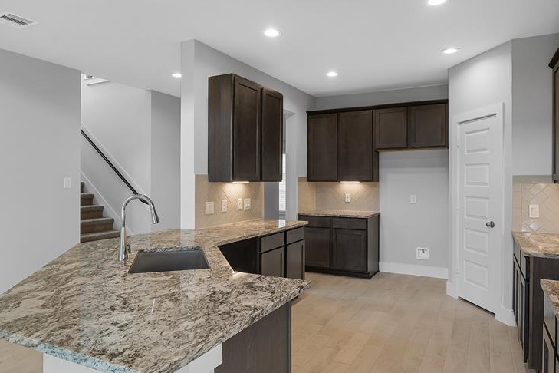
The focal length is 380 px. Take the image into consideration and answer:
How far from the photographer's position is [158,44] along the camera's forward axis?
385cm

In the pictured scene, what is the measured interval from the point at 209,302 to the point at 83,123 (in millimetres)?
6705

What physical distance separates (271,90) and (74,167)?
2.59 meters

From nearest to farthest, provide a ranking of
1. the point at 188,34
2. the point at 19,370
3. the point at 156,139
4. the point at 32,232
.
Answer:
the point at 19,370
the point at 188,34
the point at 32,232
the point at 156,139

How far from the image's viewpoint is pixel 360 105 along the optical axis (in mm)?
5762

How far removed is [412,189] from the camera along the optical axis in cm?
543

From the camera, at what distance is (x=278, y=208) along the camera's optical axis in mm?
6982

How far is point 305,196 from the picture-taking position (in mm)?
5859

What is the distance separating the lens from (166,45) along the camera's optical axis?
3884 millimetres

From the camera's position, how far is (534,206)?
333 centimetres

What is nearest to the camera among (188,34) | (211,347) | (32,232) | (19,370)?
(211,347)

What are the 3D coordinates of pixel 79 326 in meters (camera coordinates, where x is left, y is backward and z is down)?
(0.59, -1.16, 0.42)

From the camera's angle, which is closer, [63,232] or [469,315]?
[469,315]

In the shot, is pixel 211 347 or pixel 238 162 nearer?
pixel 211 347

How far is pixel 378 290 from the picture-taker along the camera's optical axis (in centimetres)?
467

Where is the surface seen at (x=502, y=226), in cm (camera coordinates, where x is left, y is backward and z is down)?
(-219, -354, 39)

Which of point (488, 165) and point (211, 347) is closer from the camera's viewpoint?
point (211, 347)

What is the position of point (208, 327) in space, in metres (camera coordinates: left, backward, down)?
(0.21, -1.14, 0.42)

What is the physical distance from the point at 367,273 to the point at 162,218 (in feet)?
11.2

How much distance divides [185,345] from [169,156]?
5786mm

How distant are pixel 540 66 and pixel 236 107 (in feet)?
9.37

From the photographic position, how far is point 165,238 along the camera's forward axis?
3.10m

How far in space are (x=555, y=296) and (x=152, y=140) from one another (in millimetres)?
5808
